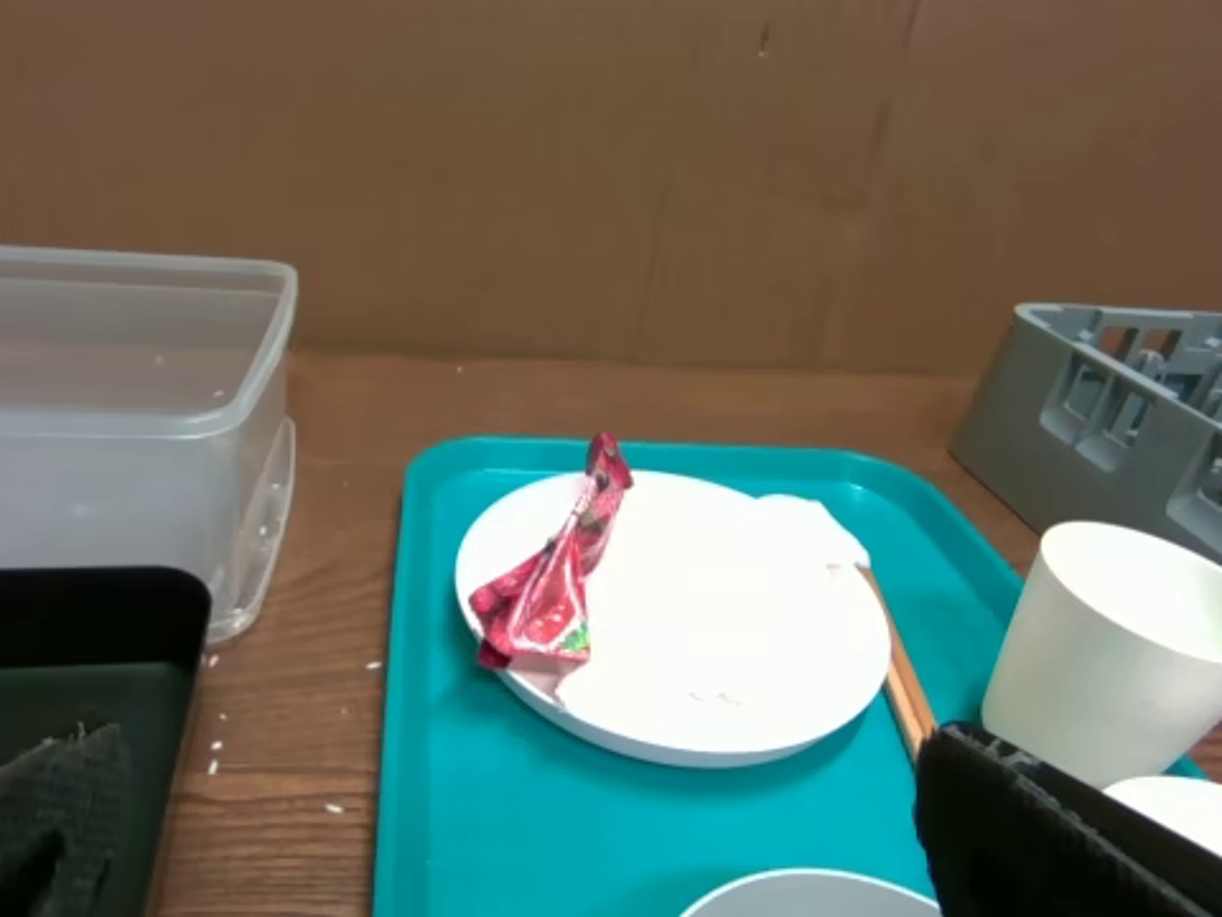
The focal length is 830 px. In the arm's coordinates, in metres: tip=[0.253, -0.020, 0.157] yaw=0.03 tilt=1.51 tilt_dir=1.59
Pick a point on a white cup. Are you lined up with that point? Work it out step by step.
White cup: pixel (1149, 638)
Where the gripper would land if lowered vertically: below the image
Offset right in the image ≈ 0.206 m
Offset up in the image ≈ 0.131 m
Image right, in the arm's axes = (cos(yaw), sin(yaw)) = (cos(0.03), sin(0.03)) = (1.000, 0.030)
Image up, in the arm's axes = (-sin(yaw), cos(yaw)) = (-0.030, 1.000)
Move = offset right * image right + offset up * image up = 0.206 * (1.000, 0.030) + 0.131 * (-0.030, 1.000) = (0.202, 0.137) m
Target = tip + move = (0.253, -0.020) + (0.202, 0.137) = (0.455, 0.117) m
Length of the move = sqrt(0.202^2 + 0.137^2) = 0.244 m
Lined up (within 0.02 m)? 0.244 >= 0.02, so no
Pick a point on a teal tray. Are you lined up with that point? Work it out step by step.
Teal tray: pixel (538, 826)
Where the gripper would land if lowered vertically: below the image
Offset right in the image ≈ 0.022 m
Offset up in the image ≈ 0.114 m
Image right, in the arm's axes = (cos(yaw), sin(yaw)) = (cos(0.03), sin(0.03)) = (1.000, 0.030)
Image up, in the arm's axes = (-sin(yaw), cos(yaw)) = (-0.030, 1.000)
Move = offset right * image right + offset up * image up = 0.022 * (1.000, 0.030) + 0.114 * (-0.030, 1.000) = (0.019, 0.115) m
Target = tip + move = (0.253, -0.020) + (0.019, 0.115) = (0.272, 0.095) m
Length of the move = sqrt(0.019^2 + 0.115^2) = 0.117 m
Lined up (within 0.02 m)? 0.117 >= 0.02, so no
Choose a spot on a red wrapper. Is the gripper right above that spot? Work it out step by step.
Red wrapper: pixel (528, 607)
Where the gripper would land if lowered vertically: below the image
Offset right in the image ≈ 0.014 m
Offset up in the image ≈ 0.178 m
Image right, in the arm's axes = (cos(yaw), sin(yaw)) = (cos(0.03), sin(0.03)) = (1.000, 0.030)
Image up, in the arm's axes = (-sin(yaw), cos(yaw)) = (-0.030, 1.000)
Move = offset right * image right + offset up * image up = 0.014 * (1.000, 0.030) + 0.178 * (-0.030, 1.000) = (0.009, 0.178) m
Target = tip + move = (0.253, -0.020) + (0.009, 0.178) = (0.262, 0.158) m
Length of the move = sqrt(0.009^2 + 0.178^2) = 0.178 m
Lined up (within 0.02 m)? 0.178 >= 0.02, so no
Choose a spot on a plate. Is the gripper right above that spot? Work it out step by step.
Plate: pixel (691, 704)
Where the gripper would land if lowered vertically: below the image
Offset right in the image ≈ 0.083 m
Offset up in the image ≈ 0.171 m
Image right, in the arm's axes = (cos(yaw), sin(yaw)) = (cos(0.03), sin(0.03)) = (1.000, 0.030)
Image up, in the arm's axes = (-sin(yaw), cos(yaw)) = (-0.030, 1.000)
Move = offset right * image right + offset up * image up = 0.083 * (1.000, 0.030) + 0.171 * (-0.030, 1.000) = (0.078, 0.173) m
Target = tip + move = (0.253, -0.020) + (0.078, 0.173) = (0.331, 0.153) m
Length of the move = sqrt(0.078^2 + 0.173^2) = 0.190 m
Lined up (within 0.02 m)? 0.190 >= 0.02, so no
